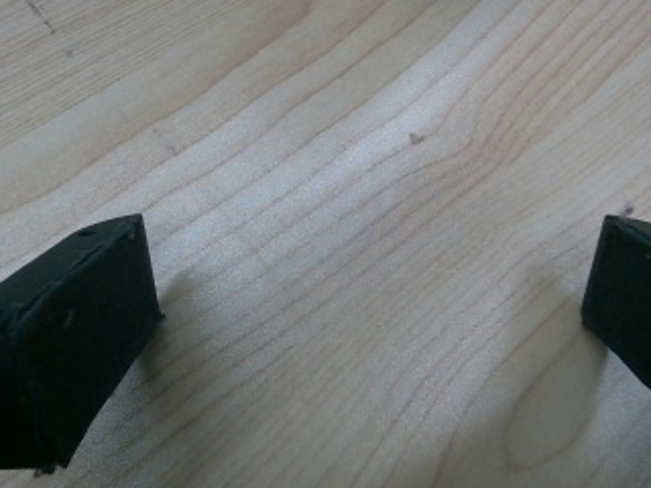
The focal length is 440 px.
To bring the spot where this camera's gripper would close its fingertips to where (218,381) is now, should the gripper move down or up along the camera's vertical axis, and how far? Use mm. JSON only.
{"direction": "down", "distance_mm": 21}

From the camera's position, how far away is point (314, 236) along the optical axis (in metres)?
0.101

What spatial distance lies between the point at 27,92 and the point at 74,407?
96 mm

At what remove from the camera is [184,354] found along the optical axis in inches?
3.62

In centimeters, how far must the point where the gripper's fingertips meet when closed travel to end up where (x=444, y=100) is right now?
4.8

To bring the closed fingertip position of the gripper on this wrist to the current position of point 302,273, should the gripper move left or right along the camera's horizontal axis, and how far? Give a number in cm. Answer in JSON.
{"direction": "left", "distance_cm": 1.8}

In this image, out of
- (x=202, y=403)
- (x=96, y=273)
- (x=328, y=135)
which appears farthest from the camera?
(x=328, y=135)

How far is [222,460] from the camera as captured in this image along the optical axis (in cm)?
8.5

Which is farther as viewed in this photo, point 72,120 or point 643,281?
point 72,120

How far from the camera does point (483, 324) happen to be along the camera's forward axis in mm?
93

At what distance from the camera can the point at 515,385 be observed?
0.089 m

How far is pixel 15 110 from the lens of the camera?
117 mm

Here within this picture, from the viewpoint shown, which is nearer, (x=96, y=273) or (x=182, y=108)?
(x=96, y=273)

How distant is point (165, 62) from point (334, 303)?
83 mm

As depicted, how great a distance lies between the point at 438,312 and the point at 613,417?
0.040m

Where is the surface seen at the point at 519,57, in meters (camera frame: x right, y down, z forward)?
(0.054, -0.052, 0.121)

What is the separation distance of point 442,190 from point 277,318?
0.161 ft

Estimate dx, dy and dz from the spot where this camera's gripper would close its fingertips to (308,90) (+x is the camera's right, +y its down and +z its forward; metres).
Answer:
(-0.018, -0.047, 0.005)

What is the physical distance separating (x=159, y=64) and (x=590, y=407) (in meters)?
0.134

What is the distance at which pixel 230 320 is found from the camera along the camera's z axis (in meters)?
0.094

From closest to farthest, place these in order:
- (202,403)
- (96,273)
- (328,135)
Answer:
(96,273), (202,403), (328,135)

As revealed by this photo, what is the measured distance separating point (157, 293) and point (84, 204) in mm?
30

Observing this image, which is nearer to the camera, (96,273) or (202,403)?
(96,273)

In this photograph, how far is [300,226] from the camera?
0.102 m

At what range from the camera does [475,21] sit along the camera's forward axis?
4.99 inches

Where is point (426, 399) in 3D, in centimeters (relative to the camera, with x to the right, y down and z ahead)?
(2.0, 3.1, 8.8)

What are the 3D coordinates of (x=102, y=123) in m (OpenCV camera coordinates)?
(-0.058, -0.031, 0.114)
